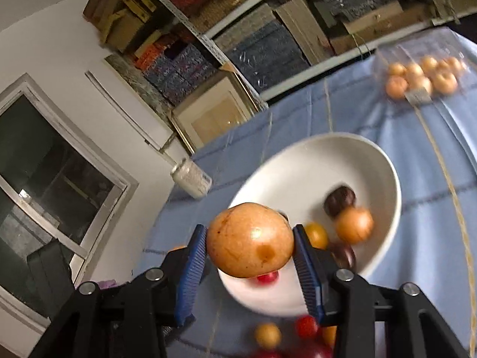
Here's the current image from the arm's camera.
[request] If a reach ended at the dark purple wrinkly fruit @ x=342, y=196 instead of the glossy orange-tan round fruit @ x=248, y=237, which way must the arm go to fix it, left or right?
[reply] left
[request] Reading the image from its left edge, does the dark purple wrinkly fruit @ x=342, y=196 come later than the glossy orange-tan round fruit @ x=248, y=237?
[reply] yes
